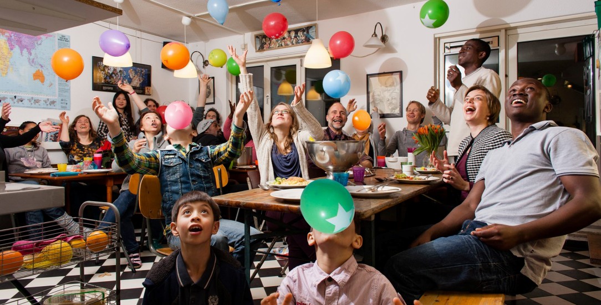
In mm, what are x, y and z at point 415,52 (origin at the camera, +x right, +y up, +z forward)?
(1504, 1305, 5023)

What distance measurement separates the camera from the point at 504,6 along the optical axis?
450 cm

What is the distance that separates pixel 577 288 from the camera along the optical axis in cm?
272

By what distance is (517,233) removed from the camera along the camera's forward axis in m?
1.33

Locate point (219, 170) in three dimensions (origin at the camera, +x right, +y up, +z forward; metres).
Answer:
(-0.62, -0.13, 2.92)

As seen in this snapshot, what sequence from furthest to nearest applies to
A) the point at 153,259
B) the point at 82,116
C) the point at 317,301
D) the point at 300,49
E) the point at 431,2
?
1. the point at 300,49
2. the point at 82,116
3. the point at 431,2
4. the point at 153,259
5. the point at 317,301

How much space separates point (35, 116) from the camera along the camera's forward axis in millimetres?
4988

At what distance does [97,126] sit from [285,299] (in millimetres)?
5560

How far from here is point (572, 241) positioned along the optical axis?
152 inches

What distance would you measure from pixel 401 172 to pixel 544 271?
158cm

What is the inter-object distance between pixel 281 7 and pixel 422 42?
193 cm

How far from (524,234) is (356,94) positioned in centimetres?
433

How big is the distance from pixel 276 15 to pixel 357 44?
1.42 meters

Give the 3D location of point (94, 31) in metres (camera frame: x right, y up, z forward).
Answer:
(-3.02, 1.77, 5.63)

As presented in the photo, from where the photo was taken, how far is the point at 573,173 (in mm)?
1297

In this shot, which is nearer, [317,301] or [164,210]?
[317,301]

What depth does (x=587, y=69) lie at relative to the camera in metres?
3.77

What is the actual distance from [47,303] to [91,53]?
512 cm

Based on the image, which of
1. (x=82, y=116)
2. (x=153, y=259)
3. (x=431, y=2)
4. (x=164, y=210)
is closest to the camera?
(x=164, y=210)

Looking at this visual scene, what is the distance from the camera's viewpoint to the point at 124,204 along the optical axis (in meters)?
3.36

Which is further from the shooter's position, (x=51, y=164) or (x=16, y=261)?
(x=51, y=164)

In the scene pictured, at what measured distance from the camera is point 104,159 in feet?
14.1

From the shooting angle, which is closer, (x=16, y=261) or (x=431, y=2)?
(x=16, y=261)
